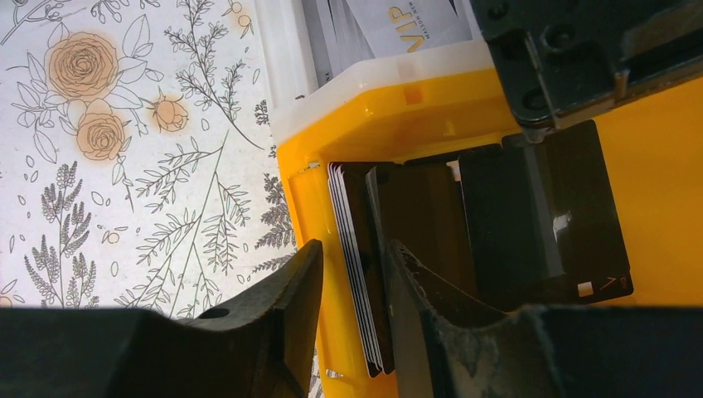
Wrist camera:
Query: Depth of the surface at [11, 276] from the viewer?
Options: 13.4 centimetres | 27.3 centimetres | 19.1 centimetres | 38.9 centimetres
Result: 19.1 centimetres
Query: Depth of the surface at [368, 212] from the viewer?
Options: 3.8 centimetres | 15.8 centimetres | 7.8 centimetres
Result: 15.8 centimetres
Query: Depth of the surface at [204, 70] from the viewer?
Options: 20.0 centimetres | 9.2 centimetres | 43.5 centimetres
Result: 20.0 centimetres
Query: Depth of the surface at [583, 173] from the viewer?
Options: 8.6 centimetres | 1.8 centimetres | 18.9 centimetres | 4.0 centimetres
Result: 18.9 centimetres
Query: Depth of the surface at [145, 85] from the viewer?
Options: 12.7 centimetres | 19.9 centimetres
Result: 19.9 centimetres
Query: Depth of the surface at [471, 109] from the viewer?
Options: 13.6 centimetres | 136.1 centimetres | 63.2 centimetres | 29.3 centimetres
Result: 13.6 centimetres
